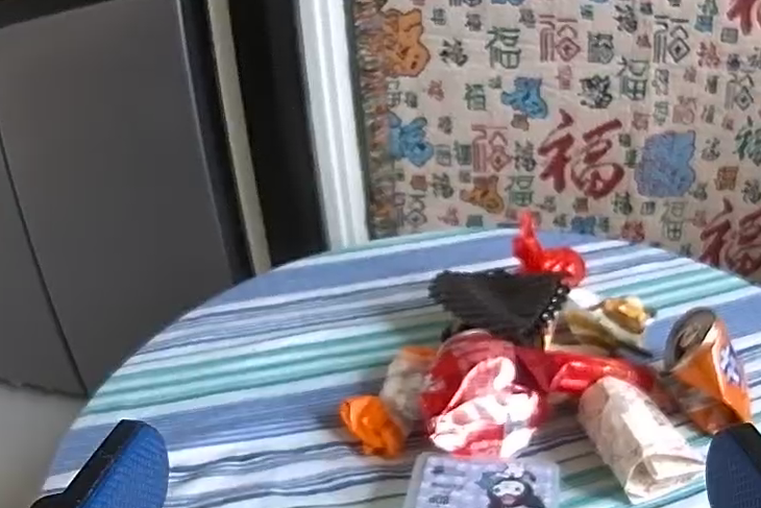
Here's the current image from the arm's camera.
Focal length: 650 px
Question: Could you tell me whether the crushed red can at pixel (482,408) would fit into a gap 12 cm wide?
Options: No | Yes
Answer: Yes

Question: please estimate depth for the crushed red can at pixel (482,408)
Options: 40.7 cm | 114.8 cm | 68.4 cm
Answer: 40.7 cm

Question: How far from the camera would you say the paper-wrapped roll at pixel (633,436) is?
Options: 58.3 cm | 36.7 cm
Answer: 36.7 cm

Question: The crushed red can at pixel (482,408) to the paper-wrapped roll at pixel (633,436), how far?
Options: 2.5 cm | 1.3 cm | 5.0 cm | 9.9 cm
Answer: 9.9 cm

